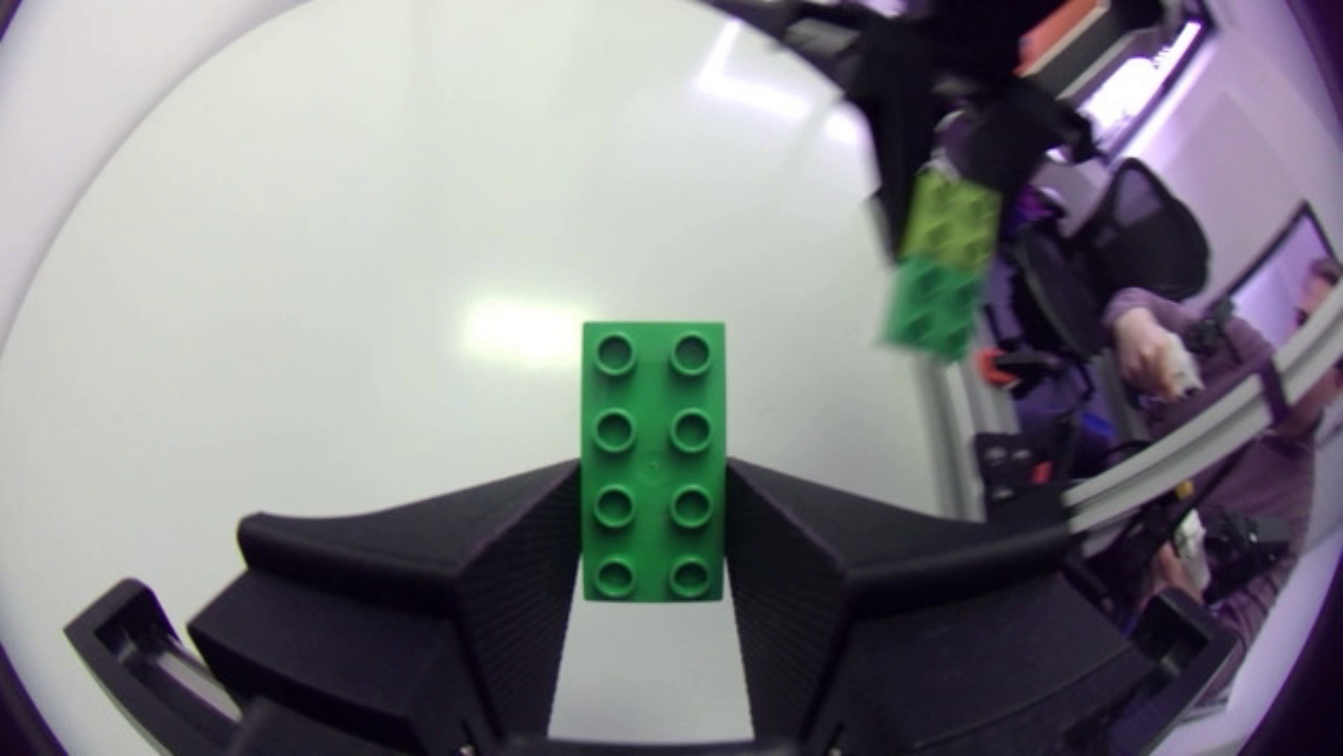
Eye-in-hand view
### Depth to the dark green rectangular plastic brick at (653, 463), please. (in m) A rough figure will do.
That's 0.10 m.

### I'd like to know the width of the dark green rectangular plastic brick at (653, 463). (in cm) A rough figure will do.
About 3 cm, judging by the image.

